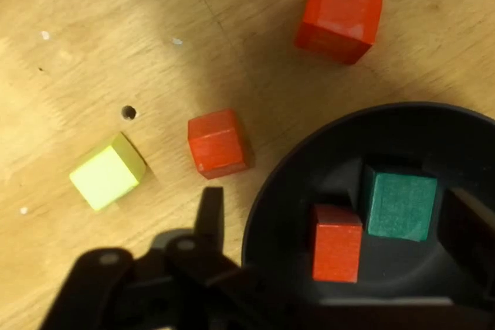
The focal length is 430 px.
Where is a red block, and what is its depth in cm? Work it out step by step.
Position in the image: (337, 31)
Opposite edges: (304, 11), (376, 33)
Size in pixels = √((376 − 304)² + (33 − 11)²) = 75 px
Actual size ≈ 3.9 cm
Distance from the camera = focal length × actual size / size in pixels = 430 × 3.9 / 75 = 22.4 cm
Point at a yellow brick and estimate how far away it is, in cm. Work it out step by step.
Position in the image: (108, 174)
Opposite edges: (81, 192), (137, 152)
Size in pixels = √((137 − 81)² + (192 − 152)²) = 69 px
Actual size ≈ 4.2 cm
Distance from the camera = focal length × actual size / size in pixels = 430 × 4.2 / 69 = 26.2 cm
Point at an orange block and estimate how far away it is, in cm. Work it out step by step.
Position in the image: (214, 136)
Opposite edges: (208, 114), (225, 174)
Size in pixels = √((225 − 208)² + (174 − 114)²) = 62 px
Actual size ≈ 3.7 cm
Distance from the camera = focal length × actual size / size in pixels = 430 × 3.7 / 62 = 25.7 cm
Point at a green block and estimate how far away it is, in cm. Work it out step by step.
Position in the image: (397, 194)
Opposite edges: (390, 237), (401, 174)
Size in pixels = √((401 − 390)² + (237 − 174)²) = 64 px
Actual size ≈ 3.8 cm
Distance from the camera = focal length × actual size / size in pixels = 430 × 3.8 / 64 = 25.5 cm
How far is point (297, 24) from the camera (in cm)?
26.2
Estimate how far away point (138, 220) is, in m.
0.295
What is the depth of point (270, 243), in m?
0.258
